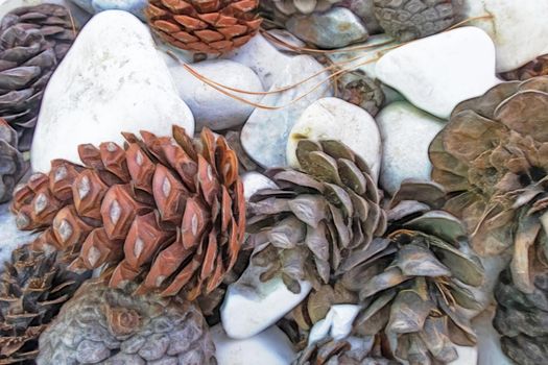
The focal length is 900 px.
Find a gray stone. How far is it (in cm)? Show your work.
Pixel: (284, 118)
Endpoints: (253, 159), (314, 59)
Apparent span = sqrt((314 - 253)^2 + (159 - 59)^2) = 117 px
Real span ≈ 4.4 cm
Depth = focal length * real span / apparent span = 900 * 4.4 / 117 = 33.8 cm
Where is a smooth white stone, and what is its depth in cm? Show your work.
Pixel: (106, 90)
Endpoints: (31, 156), (155, 48)
Apparent span = sqrt((155 - 31)^2 + (156 - 48)^2) = 164 px
Real span ≈ 5.9 cm
Depth = focal length * real span / apparent span = 900 * 5.9 / 164 = 32.4 cm
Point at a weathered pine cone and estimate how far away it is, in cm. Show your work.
Pixel: (144, 210)
Endpoints: (13, 203), (244, 218)
Apparent span = sqrt((244 - 13)^2 + (218 - 203)^2) = 231 px
Real span ≈ 7.3 cm
Depth = focal length * real span / apparent span = 900 * 7.3 / 231 = 28.4 cm
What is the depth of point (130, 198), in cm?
28.1
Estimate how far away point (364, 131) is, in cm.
32.8
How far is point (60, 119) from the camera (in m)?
0.327
